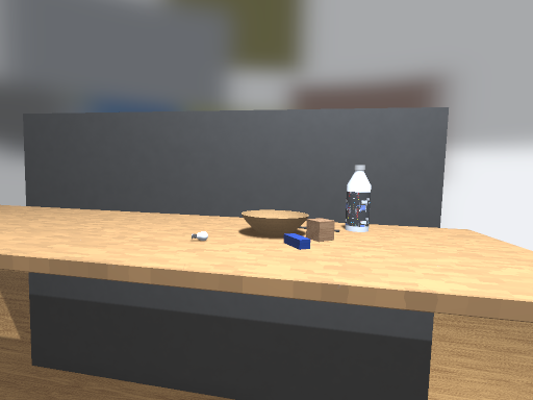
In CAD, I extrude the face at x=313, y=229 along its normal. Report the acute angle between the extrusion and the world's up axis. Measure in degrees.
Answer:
90
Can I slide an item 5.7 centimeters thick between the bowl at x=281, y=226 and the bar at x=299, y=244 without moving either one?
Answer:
no
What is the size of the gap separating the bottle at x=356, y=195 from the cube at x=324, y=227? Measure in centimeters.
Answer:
13.6
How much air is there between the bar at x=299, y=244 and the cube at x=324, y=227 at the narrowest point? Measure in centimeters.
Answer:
5.5
